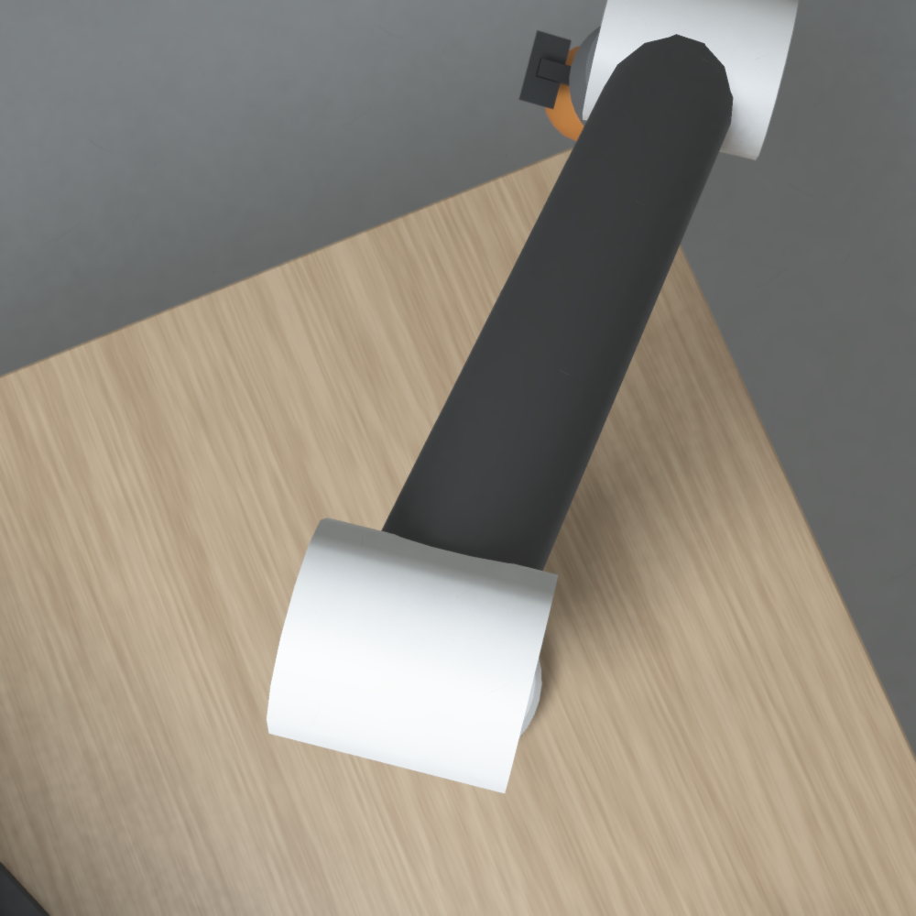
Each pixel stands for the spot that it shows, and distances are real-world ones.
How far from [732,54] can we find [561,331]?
0.697 ft

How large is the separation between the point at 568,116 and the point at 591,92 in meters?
0.224

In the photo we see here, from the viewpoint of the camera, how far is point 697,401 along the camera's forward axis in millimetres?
1286

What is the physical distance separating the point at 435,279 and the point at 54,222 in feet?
3.289

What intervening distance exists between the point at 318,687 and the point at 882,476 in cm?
152.9

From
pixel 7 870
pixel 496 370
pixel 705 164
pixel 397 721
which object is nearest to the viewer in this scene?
pixel 397 721

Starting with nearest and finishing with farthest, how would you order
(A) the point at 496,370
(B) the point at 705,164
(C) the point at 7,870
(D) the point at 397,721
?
(D) the point at 397,721
(A) the point at 496,370
(B) the point at 705,164
(C) the point at 7,870

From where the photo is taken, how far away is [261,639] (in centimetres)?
125.8

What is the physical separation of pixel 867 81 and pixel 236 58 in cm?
71.2

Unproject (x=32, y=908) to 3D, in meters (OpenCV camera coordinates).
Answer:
(-0.262, 0.277, 1.216)

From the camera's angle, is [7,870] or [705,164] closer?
[705,164]

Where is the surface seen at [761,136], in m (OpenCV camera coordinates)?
(0.146, -0.155, 0.948)

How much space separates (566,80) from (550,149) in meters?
1.101

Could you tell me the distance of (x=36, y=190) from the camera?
2204 mm

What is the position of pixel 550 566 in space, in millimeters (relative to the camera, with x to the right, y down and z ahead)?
(60, 70, 1265)

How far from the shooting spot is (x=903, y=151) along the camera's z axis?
2203 millimetres

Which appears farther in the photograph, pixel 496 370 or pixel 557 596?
pixel 557 596

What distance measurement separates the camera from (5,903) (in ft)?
3.991

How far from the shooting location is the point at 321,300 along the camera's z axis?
51.27 inches

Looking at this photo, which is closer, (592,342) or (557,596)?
(592,342)

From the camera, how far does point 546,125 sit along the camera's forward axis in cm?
221.4

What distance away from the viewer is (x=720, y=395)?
50.66 inches

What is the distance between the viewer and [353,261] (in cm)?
130.7
